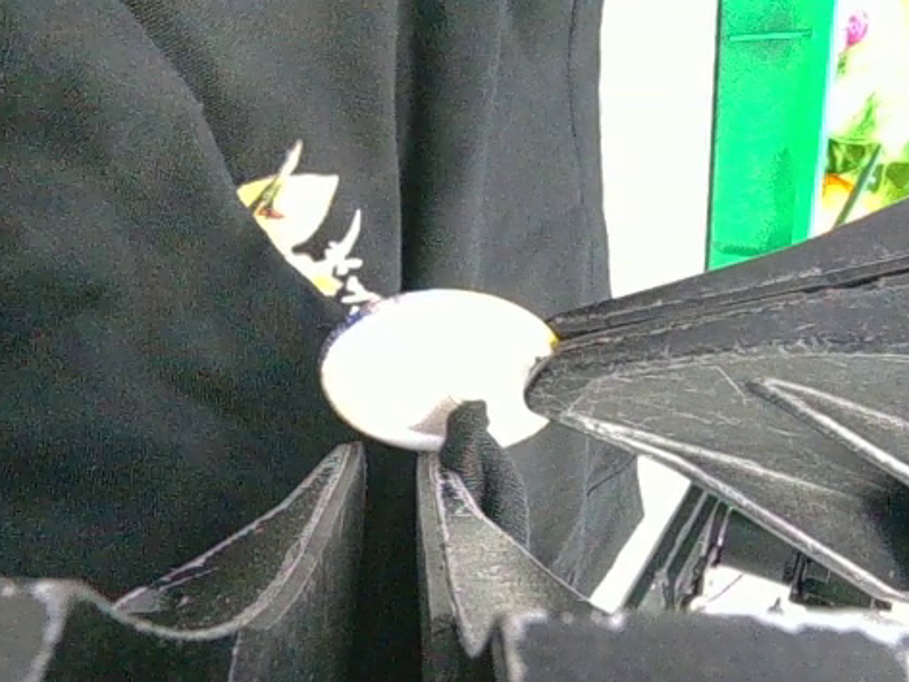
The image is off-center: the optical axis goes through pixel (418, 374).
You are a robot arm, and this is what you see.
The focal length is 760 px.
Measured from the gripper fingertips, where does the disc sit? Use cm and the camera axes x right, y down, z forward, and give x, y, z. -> 0.7, -2.1, -2.7
